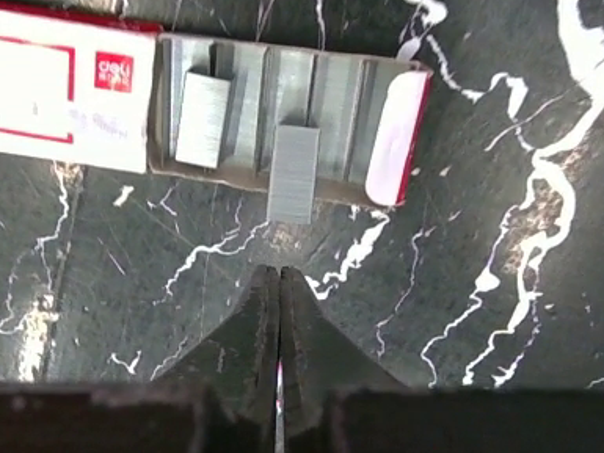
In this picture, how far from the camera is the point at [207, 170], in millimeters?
Around 174 millimeters.
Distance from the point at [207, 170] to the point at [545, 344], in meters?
Around 0.121 meters.
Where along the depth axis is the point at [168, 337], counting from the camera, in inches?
Around 8.3 inches.
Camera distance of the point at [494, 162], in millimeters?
Around 174 millimeters.
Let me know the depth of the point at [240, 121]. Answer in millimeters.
Around 168 millimeters.
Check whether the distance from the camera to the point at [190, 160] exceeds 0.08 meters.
Yes.
